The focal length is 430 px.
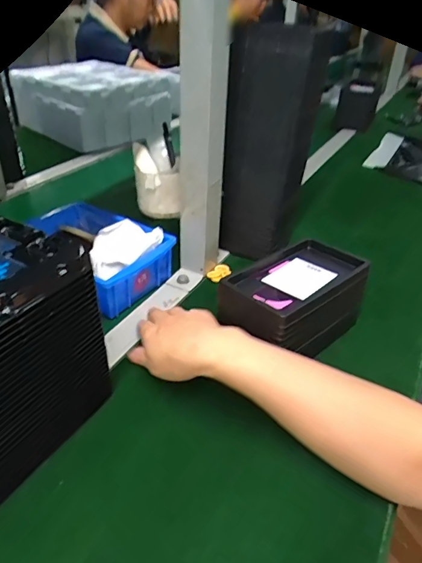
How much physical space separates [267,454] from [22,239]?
0.29 m

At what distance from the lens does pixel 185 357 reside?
1.302ft

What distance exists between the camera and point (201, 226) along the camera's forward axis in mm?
584

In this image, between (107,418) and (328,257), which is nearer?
(107,418)

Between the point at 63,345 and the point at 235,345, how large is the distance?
0.15 m

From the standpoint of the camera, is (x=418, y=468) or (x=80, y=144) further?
(x=80, y=144)

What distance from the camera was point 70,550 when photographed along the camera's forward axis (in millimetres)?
323

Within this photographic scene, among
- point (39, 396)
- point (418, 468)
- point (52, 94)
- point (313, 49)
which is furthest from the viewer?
point (52, 94)

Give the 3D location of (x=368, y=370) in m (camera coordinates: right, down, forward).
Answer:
(0.218, 0.123, 0.599)

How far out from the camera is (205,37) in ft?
1.52

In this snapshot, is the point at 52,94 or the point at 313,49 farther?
the point at 52,94

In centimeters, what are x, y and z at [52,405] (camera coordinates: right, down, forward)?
(-14.3, 11.3, 39.2)

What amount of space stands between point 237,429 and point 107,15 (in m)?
1.81

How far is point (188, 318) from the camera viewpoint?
44.9 centimetres

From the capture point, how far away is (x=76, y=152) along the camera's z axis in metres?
1.15

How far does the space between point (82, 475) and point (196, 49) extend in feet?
1.46

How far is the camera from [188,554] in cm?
32.7

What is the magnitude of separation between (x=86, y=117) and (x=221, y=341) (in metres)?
0.87

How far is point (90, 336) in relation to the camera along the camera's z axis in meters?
0.40

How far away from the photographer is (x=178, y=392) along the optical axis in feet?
1.36

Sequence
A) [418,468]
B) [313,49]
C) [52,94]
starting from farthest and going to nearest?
1. [52,94]
2. [313,49]
3. [418,468]

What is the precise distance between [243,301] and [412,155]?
105.9 centimetres

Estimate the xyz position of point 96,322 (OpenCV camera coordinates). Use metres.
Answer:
(-0.104, 0.037, 0.394)
